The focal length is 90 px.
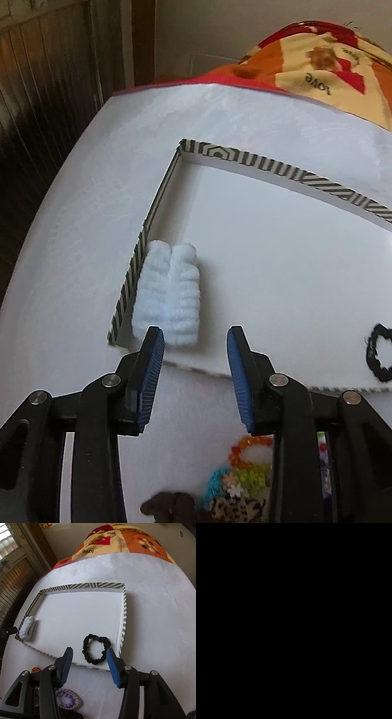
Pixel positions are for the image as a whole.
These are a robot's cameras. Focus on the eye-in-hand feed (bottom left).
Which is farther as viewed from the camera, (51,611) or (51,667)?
(51,611)

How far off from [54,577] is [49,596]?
10.2cm

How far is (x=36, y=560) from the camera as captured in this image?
46.0 centimetres

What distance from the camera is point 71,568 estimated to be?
1.110 ft

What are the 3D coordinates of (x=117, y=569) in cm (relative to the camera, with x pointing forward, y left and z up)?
(28.8, -7.2, 18.1)

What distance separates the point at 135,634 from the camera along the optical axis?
0.20 meters

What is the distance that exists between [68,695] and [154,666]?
19.8cm

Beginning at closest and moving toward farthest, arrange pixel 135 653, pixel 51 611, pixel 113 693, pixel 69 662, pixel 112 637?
pixel 69 662
pixel 113 693
pixel 135 653
pixel 112 637
pixel 51 611

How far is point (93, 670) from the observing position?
0.17 m

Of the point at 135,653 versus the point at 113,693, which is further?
the point at 135,653

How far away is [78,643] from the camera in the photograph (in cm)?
21.2

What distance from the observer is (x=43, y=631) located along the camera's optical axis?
9.79 inches

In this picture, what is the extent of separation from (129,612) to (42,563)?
0.73 metres

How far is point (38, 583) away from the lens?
405 mm

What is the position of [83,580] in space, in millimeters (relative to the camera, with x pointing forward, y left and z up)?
(311, 50, 146)

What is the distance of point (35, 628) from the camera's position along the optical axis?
26.1 cm

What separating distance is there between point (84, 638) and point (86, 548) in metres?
0.41

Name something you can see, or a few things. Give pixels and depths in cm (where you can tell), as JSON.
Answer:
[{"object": "patterned blanket", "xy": [117, 539]}, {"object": "fluffy pale-blue scrunchie", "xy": [26, 628], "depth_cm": 22.2}, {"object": "woven band", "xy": [68, 700]}, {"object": "black scrunchie", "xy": [96, 649], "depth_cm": 19.7}]
